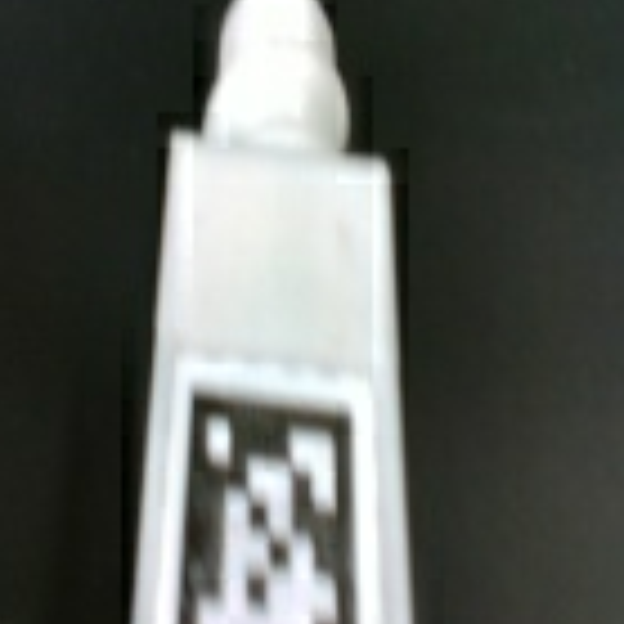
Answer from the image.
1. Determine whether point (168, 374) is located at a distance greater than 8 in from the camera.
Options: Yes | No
No
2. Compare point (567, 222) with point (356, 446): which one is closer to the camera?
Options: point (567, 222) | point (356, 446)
point (356, 446)
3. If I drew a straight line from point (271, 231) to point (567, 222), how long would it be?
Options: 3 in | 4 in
3 in
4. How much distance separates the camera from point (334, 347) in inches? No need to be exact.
4 in
